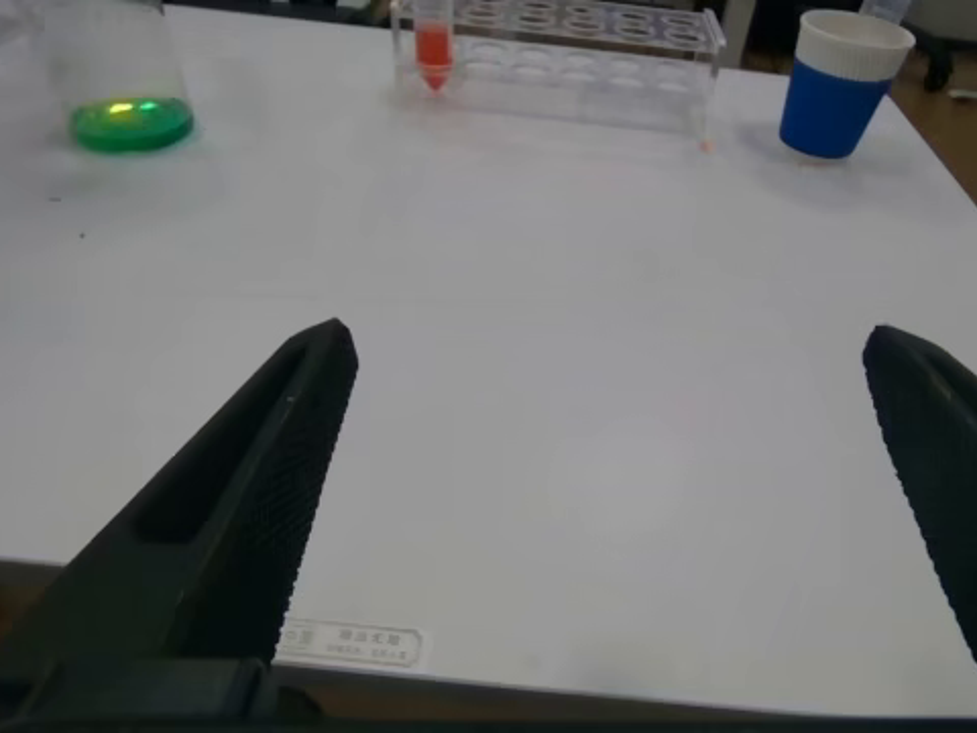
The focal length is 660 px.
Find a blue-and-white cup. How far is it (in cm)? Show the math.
Location: (853, 47)
Endpoints: (792, 76), (884, 94)
Apparent size = sqrt((884 - 792)^2 + (94 - 76)^2) = 94 px
True size ≈ 6.4 cm
Distance from the camera = focal length * true size / apparent size = 660 * 6.4 / 94 = 44.9 cm
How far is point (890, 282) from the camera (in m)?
0.396
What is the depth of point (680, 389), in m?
0.312
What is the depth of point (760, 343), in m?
0.343
